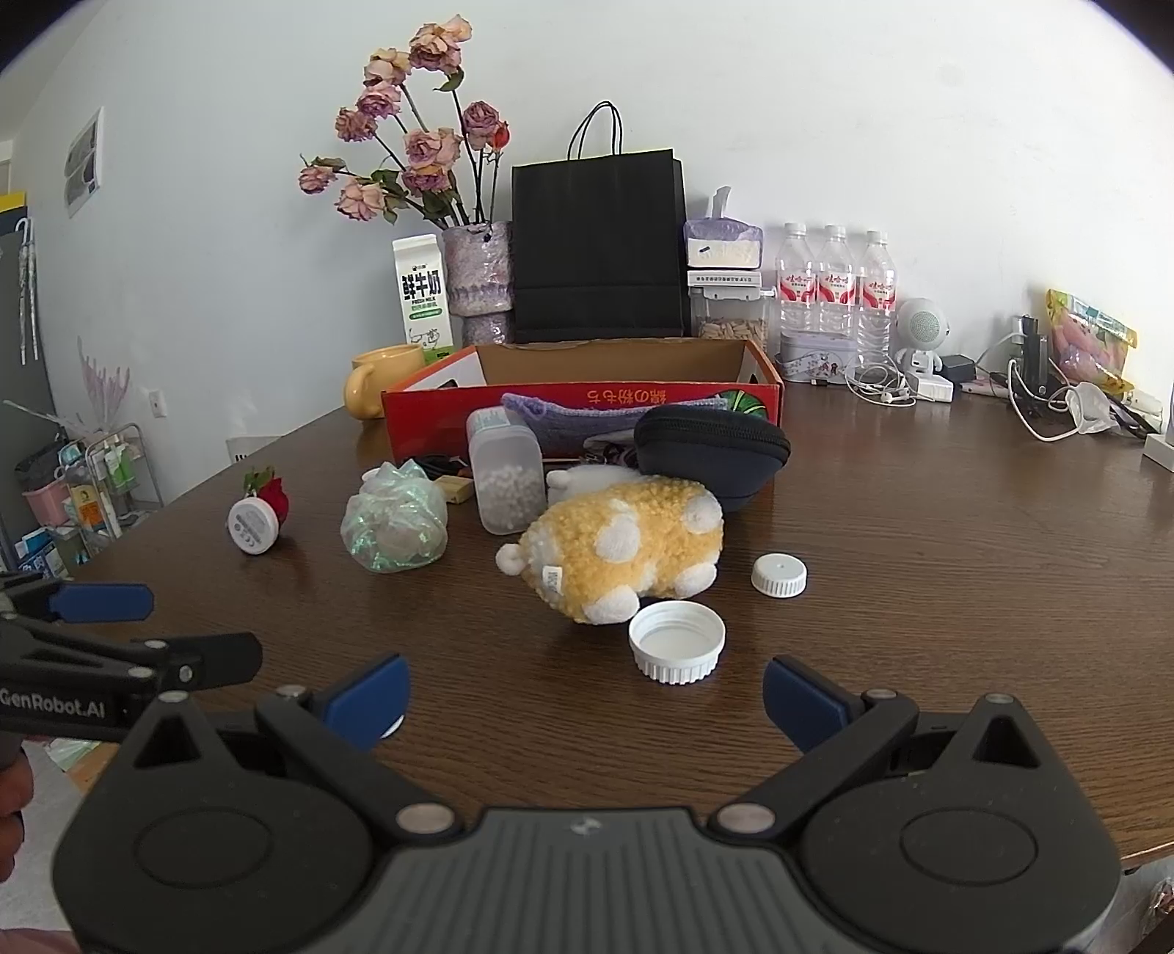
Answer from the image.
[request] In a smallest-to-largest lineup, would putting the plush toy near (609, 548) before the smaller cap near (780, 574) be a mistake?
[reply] yes
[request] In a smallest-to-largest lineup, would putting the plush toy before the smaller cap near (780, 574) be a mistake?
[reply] yes
